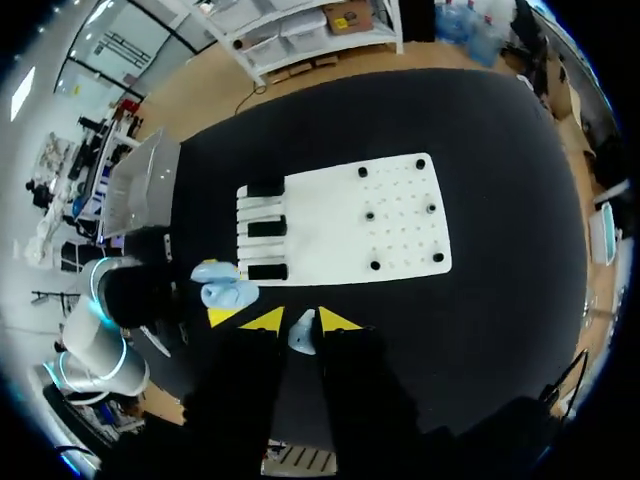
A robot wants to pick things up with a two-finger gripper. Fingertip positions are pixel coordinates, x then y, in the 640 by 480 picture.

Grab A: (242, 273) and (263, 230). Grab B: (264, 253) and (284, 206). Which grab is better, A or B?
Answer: B

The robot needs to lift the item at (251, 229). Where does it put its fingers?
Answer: [[273, 215], [274, 245]]

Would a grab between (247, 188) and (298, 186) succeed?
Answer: Yes

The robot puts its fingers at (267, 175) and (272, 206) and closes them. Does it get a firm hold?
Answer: Yes

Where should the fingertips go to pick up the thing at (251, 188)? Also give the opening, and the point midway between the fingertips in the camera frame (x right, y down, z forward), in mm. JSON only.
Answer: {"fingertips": [[245, 198], [300, 182]], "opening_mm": 90, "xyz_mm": [-52, -62, 298]}

